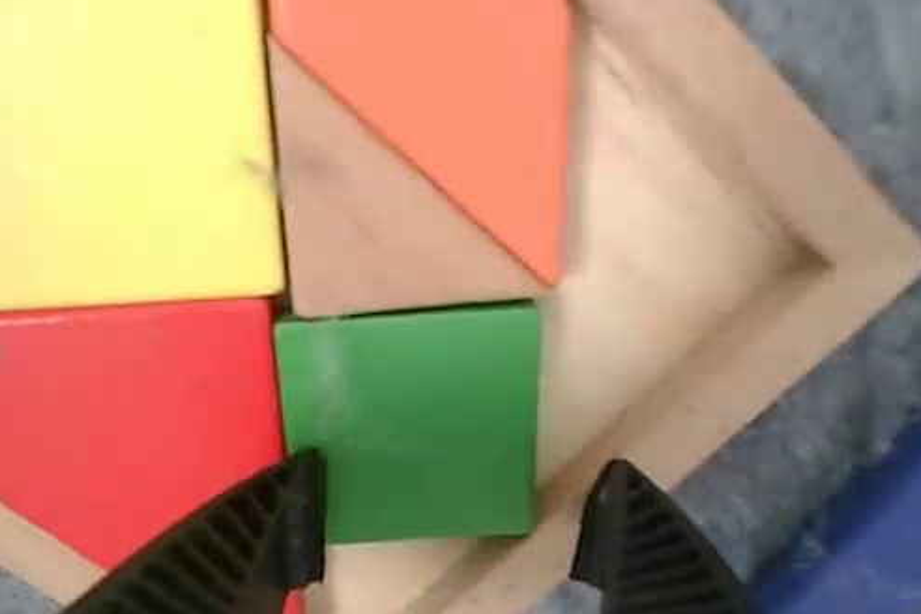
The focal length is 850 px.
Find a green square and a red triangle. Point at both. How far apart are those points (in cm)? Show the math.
Green square: at (412, 410), depth ≈ 12.4 cm
Red triangle: at (38, 410), depth ≈ 12.4 cm
Offset across the image ≈ 5.4 cm
Depth offset = 12.4 - 12.4 = 0.0 cm
Total distance = sqrt(offset across the image^2 + depth offset^2) = sqrt(5.4^2 + 0.0^2) = 5.4 cm
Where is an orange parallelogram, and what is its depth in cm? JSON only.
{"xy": [425, 57], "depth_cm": 10.8}
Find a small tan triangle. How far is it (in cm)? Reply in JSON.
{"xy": [358, 223], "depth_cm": 11.4}
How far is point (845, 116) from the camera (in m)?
0.12
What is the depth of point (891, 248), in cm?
11.8
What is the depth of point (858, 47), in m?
0.12
